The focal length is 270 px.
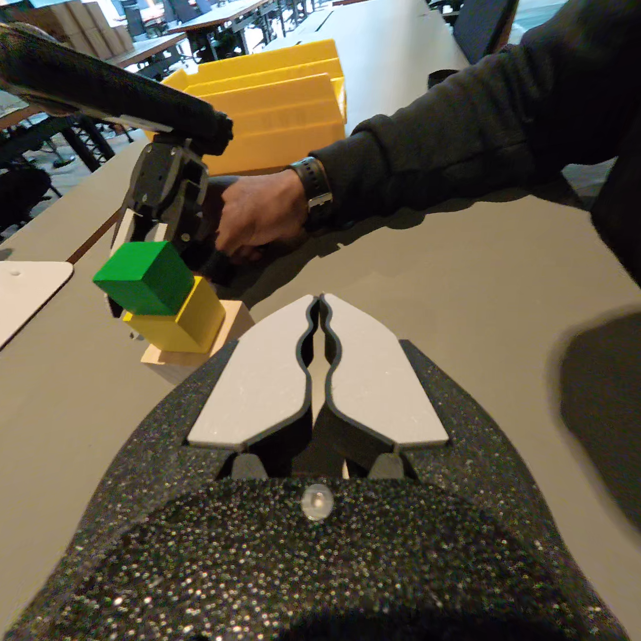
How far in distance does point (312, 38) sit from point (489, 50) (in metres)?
0.96

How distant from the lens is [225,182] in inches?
9.11

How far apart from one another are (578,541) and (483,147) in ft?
1.03

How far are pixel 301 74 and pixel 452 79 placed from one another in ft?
1.09

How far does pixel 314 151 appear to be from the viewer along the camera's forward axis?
0.25 m

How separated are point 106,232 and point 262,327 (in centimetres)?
41.4

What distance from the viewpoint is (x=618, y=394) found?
0.17 meters

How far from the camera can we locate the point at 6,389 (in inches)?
9.44

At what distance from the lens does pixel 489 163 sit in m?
0.28

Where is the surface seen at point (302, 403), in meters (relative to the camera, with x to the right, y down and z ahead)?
(-0.005, 0.023, 0.073)

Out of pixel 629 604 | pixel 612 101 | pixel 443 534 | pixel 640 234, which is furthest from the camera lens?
pixel 612 101

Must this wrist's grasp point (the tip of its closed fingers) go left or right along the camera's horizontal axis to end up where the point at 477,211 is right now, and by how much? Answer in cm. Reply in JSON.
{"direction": "right", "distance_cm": 17.0}

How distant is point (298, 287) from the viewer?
0.864ft

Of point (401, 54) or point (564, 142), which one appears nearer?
point (564, 142)

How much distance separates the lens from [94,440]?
19.9 centimetres

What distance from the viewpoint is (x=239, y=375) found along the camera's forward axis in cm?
8.2

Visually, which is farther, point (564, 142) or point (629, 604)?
point (564, 142)

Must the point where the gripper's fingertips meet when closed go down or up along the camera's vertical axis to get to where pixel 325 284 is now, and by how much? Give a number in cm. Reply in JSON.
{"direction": "up", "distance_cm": 2.5}

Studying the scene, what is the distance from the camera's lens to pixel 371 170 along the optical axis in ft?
0.86

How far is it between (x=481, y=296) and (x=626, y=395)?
0.340ft

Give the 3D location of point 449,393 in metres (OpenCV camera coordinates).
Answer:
(0.037, 0.021, 0.078)

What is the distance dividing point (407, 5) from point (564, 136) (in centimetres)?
190.3

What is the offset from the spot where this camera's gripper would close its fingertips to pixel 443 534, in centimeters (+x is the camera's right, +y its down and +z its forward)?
(2.1, 4.6, -9.8)

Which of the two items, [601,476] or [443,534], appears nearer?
[443,534]

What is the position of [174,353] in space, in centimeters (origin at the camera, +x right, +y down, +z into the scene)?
(-6.9, 1.5, 12.7)

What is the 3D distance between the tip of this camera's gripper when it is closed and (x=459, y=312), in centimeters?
13.6

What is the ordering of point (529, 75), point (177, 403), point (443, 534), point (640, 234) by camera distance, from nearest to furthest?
1. point (443, 534)
2. point (177, 403)
3. point (640, 234)
4. point (529, 75)
